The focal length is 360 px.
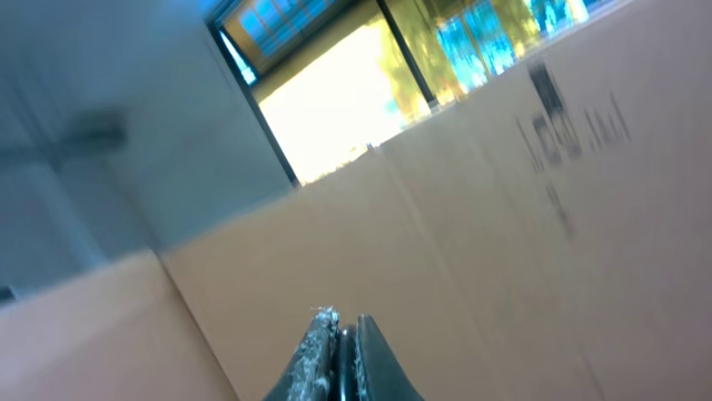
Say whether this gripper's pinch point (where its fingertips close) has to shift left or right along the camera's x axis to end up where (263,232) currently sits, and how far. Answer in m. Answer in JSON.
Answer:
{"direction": "left", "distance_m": 0.178}

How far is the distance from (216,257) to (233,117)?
194.0 cm

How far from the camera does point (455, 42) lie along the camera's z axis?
7.646 ft

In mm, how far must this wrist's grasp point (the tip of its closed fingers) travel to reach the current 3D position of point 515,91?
449

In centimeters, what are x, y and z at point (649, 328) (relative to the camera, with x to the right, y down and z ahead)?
(39.3, 17.2, 47.5)

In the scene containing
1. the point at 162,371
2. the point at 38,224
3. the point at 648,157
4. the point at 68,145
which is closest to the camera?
the point at 648,157

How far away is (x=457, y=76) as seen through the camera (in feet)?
7.808

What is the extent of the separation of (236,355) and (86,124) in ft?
8.991

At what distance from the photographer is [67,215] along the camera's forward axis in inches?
101.63

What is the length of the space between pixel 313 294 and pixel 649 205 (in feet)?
1.796

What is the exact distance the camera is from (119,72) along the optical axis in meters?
2.593

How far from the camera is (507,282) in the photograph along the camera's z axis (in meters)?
0.536

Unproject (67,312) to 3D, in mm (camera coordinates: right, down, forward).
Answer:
(-611, 243, 765)

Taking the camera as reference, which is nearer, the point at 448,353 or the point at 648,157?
the point at 648,157

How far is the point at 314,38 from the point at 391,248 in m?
2.374

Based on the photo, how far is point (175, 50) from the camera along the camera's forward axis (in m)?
2.492

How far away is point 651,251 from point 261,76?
276.9 cm

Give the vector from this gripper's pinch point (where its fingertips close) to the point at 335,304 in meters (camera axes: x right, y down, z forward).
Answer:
(-0.033, 0.168, 0.597)

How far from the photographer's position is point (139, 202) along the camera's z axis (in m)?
2.852

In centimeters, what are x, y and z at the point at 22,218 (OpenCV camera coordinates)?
(-221.7, 13.6, 240.0)

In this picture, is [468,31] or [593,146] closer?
[593,146]

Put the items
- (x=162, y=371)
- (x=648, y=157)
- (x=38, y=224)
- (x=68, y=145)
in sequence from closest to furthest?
(x=648, y=157)
(x=162, y=371)
(x=38, y=224)
(x=68, y=145)

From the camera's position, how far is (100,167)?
283.0 cm

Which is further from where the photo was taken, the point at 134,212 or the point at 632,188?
the point at 134,212

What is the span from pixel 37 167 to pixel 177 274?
2.483 metres

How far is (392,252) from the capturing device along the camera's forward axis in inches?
23.75

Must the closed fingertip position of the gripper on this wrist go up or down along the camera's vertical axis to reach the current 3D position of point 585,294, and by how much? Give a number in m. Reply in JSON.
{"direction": "down", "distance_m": 0.098}
